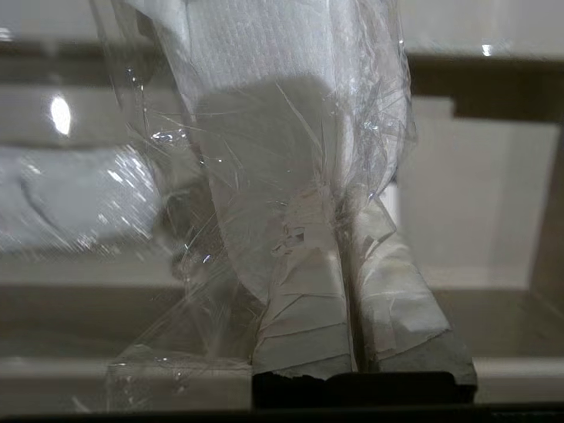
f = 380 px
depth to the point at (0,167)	17 inches.
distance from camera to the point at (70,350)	15 inches.
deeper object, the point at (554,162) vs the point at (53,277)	The point at (53,277).
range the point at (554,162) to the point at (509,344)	9 inches.
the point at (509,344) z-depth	15 inches.
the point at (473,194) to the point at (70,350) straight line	19 inches.
